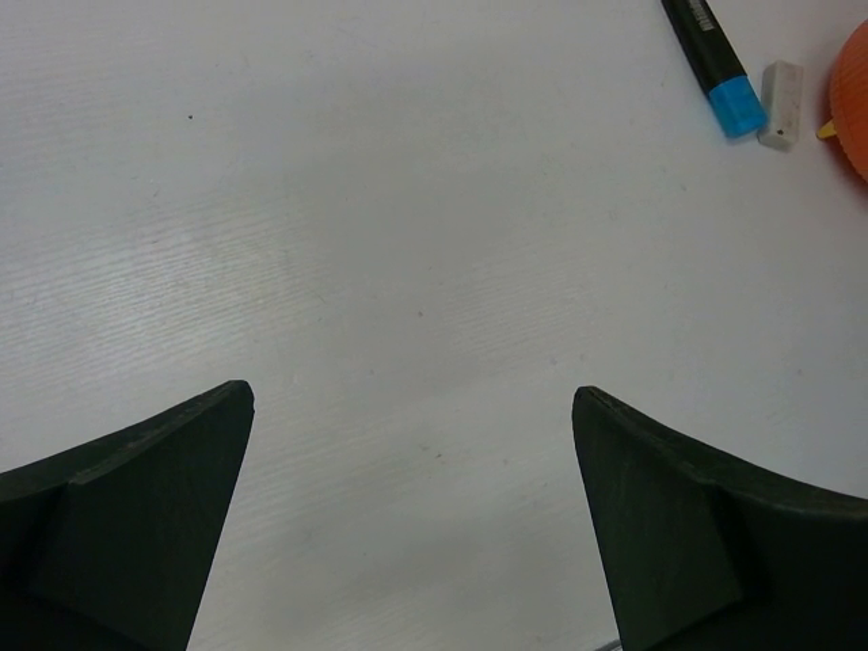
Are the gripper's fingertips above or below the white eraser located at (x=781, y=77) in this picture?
The gripper's fingertips appear below the white eraser located at (x=781, y=77) in the picture.

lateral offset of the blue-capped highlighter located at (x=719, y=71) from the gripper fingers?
182 millimetres right, approximately.

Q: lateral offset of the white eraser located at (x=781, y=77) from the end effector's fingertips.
Probably 228 millimetres right.

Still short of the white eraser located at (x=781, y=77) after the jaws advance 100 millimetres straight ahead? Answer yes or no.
yes

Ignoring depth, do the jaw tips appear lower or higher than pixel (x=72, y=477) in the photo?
The jaw tips are higher in the photo.

